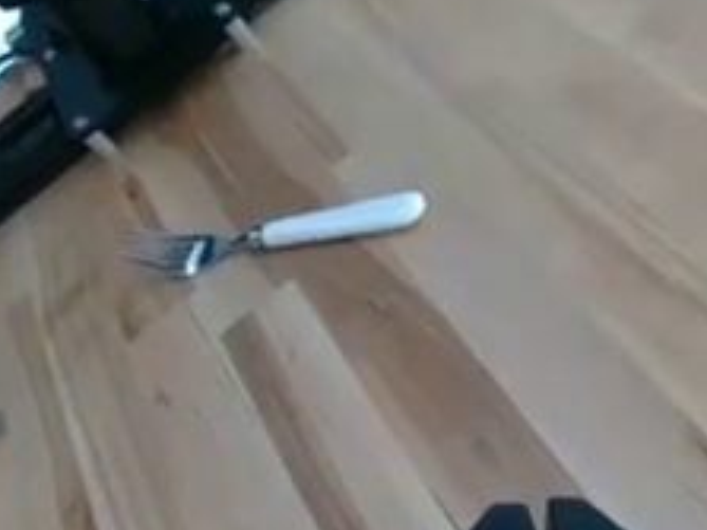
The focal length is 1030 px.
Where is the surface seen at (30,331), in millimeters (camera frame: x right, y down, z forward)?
(-173, 37, 569)

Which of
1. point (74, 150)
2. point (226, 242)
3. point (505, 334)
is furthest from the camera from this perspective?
point (74, 150)

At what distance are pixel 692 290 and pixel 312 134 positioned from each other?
24.3 centimetres

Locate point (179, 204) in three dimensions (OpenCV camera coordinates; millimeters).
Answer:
(-92, -31, 569)

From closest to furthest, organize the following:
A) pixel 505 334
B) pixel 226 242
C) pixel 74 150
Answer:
1. pixel 505 334
2. pixel 226 242
3. pixel 74 150

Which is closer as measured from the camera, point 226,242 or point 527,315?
point 527,315

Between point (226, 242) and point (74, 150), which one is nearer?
point (226, 242)

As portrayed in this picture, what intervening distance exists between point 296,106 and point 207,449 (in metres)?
0.209

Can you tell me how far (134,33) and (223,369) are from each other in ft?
0.835

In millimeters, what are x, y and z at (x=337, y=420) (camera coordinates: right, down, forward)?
(-6, 63, 414)

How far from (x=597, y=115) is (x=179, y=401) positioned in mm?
225

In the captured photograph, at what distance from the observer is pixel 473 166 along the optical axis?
1.534 ft

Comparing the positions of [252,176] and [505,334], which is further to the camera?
[252,176]

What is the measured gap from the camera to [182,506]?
16.89 inches

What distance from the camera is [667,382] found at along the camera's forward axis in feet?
1.137

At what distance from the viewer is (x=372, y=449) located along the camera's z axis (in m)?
0.396

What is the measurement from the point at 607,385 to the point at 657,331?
27 mm

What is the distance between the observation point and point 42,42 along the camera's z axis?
27.86 inches

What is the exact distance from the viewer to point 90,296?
0.558 m

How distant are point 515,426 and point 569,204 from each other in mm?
104

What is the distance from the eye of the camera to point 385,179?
1.619 ft

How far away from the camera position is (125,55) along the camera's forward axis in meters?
0.639

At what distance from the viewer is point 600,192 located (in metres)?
0.418
